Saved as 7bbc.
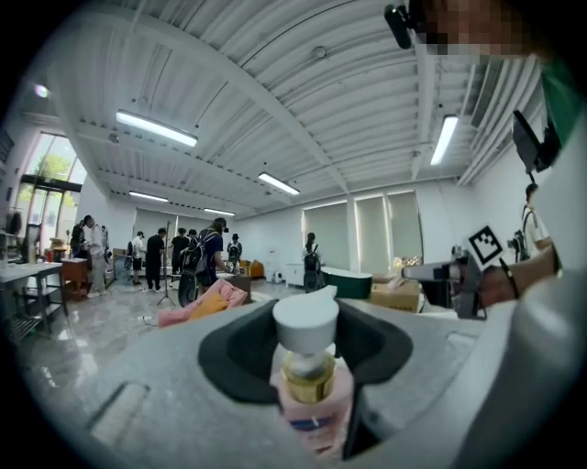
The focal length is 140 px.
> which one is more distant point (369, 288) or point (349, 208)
point (349, 208)
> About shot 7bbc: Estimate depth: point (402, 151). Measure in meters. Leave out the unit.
2.16
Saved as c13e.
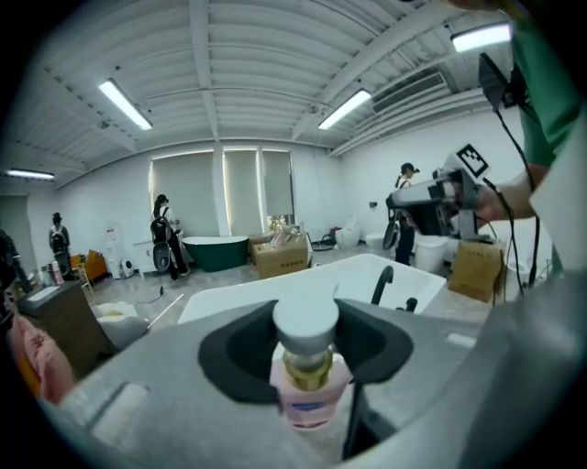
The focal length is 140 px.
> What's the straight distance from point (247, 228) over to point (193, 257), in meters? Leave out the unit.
1.40
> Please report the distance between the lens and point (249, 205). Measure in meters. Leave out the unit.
3.23
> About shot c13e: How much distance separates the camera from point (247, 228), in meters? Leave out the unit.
3.28
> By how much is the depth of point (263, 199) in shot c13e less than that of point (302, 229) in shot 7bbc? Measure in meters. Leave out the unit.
1.41
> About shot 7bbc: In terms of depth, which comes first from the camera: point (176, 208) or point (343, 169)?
point (343, 169)
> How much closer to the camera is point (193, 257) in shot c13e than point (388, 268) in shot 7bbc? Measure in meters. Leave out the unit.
1.03
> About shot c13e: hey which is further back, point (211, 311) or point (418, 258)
point (418, 258)
